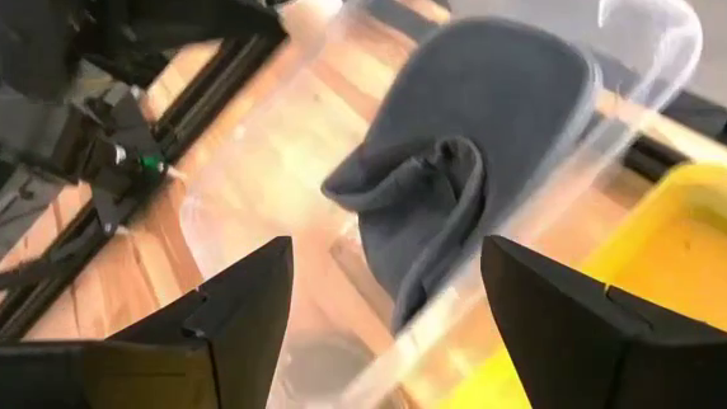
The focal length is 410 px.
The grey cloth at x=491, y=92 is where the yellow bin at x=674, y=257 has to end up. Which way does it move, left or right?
Left.
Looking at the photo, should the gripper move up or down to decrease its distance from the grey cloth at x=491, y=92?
Up.
